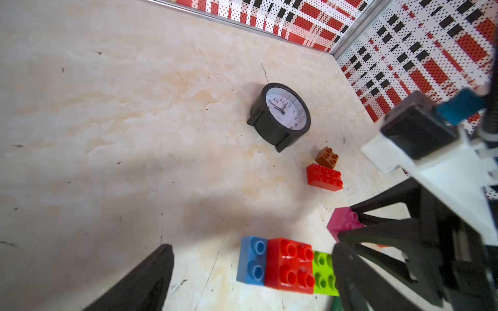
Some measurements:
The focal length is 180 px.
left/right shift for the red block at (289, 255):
right: 0.03 meters
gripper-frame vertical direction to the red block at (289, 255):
down
